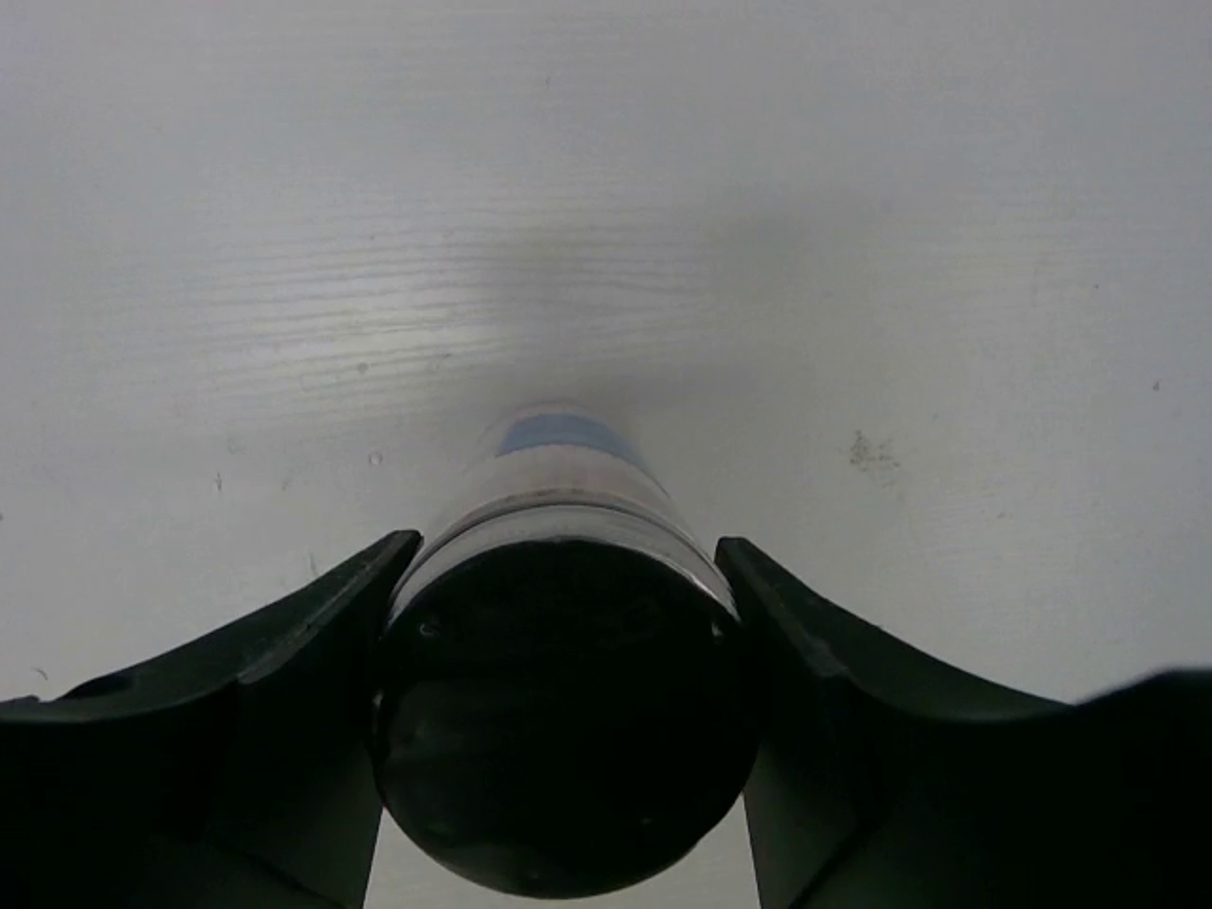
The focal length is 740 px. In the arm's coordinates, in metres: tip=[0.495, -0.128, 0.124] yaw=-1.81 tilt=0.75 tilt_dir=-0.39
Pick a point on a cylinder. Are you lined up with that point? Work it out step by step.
Cylinder: pixel (565, 737)
Where the gripper would land if lowered vertically: (570, 552)
Gap right in the image ~ -0.006 m
Gap up in the image ~ -0.011 m
Image right, in the arm's axes = (cos(yaw), sin(yaw)) = (cos(-1.81), sin(-1.81)) = (-0.237, -0.972)
Image up, in the arm's axes = (-sin(yaw), cos(yaw)) = (0.972, -0.237)
Move = gap right * image right + gap up * image up = -0.006 * (-0.237, -0.972) + (-0.011) * (0.972, -0.237) = (-0.009, 0.008) m
Goal = tip + move = (0.495, -0.128) + (-0.009, 0.008) = (0.486, -0.120) m
Length of the move = sqrt((-0.009)**2 + 0.008**2) = 0.012 m
Lined up (within 0.02 m)? 0.012 < 0.02, so yes
